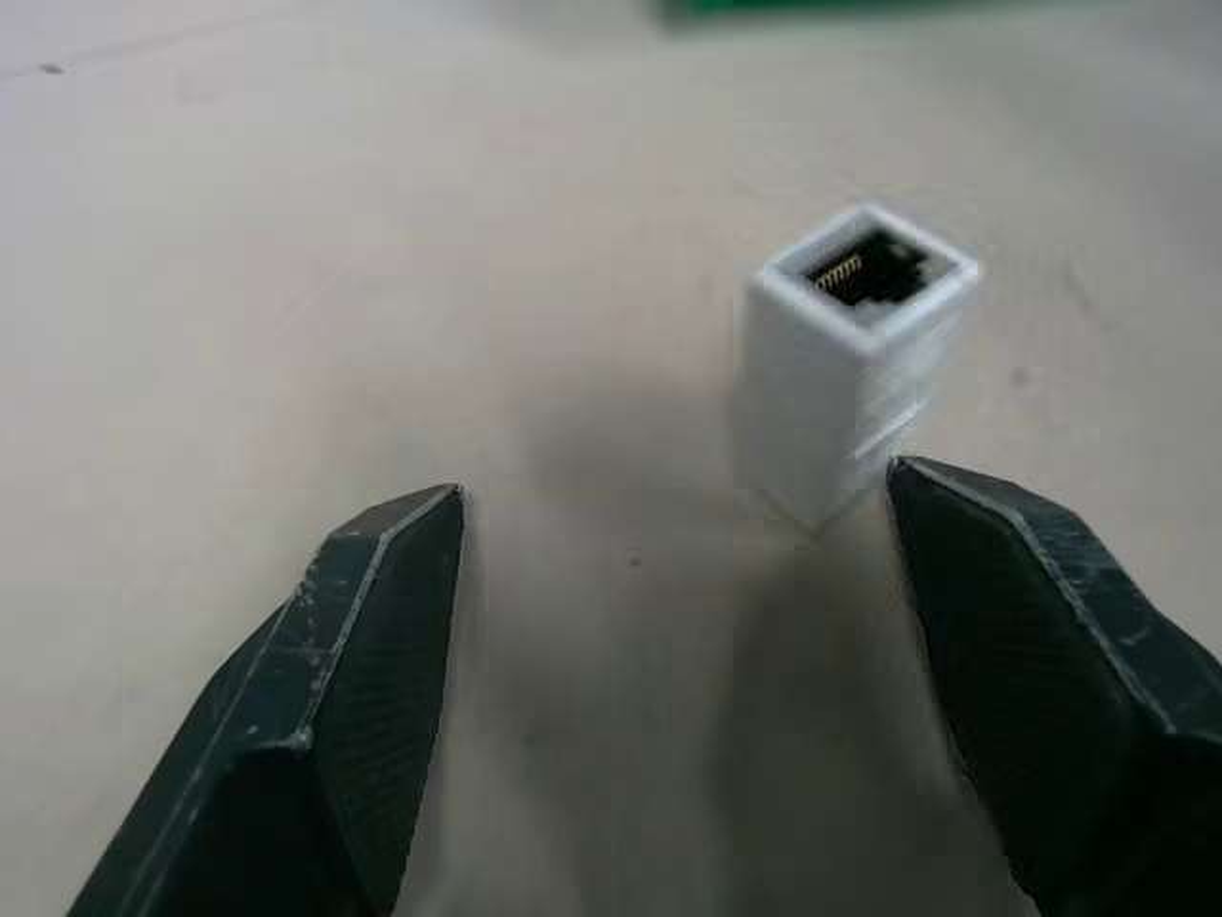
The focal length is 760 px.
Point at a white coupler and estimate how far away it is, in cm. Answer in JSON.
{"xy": [854, 354], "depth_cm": 8.0}
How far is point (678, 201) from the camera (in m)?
0.144
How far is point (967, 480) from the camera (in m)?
0.086
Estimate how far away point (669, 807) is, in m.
0.083
